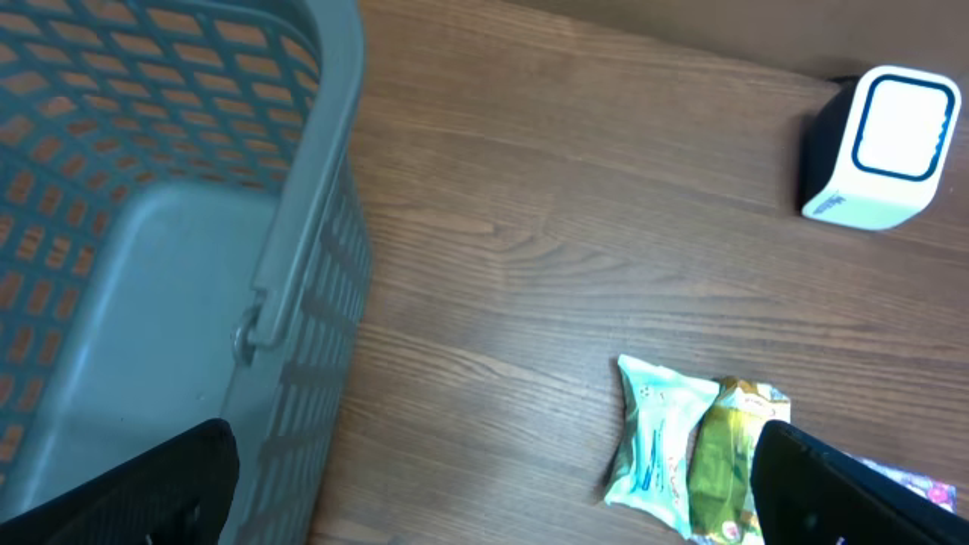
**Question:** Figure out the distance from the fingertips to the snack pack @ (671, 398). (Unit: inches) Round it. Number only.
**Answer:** 14

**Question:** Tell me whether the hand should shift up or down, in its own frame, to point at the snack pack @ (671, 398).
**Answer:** down

